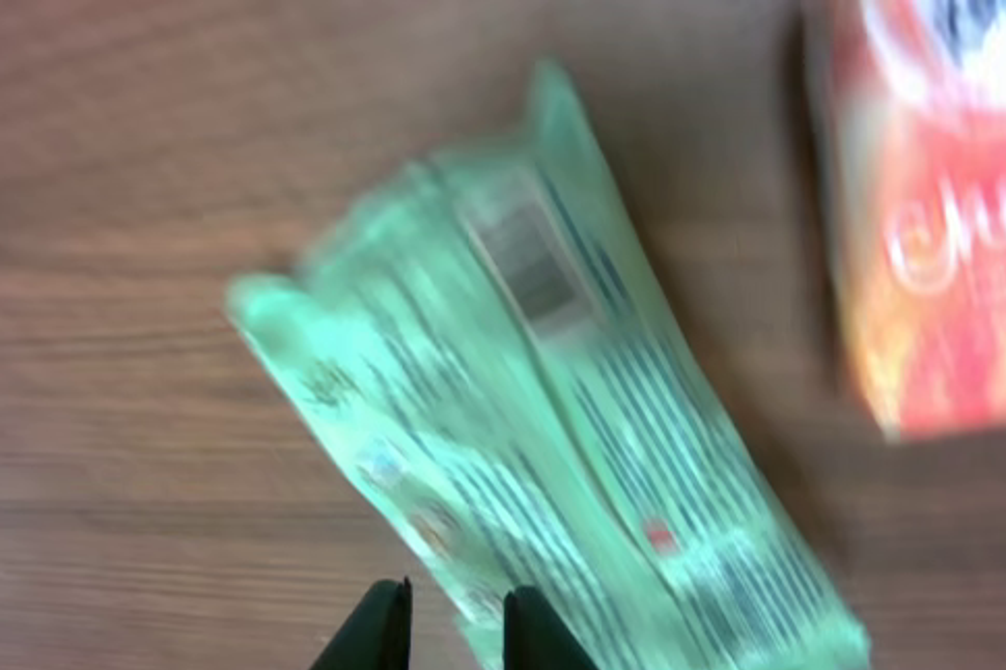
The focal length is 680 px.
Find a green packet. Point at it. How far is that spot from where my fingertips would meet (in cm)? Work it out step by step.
Where the fingertips would meet: pixel (461, 617), depth ~ 9.5 cm
Green packet: pixel (465, 341), depth ~ 13.7 cm
Forward = object depth - fingertip depth = 13.7 - 9.5 = 4.2 cm
Right of the fingertips ~ 0.1 cm
Down from the fingertips ~ -4.1 cm
Distance = sqrt(forward**2 + right**2 + down**2) = sqrt(4.2**2 + 0.1**2 + (-4.1)**2) = 5.9 cm
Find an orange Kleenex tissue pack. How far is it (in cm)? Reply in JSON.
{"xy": [973, 90], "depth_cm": 9.4}
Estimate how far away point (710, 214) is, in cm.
13.1
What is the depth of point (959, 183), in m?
0.099
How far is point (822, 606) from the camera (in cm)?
15.1
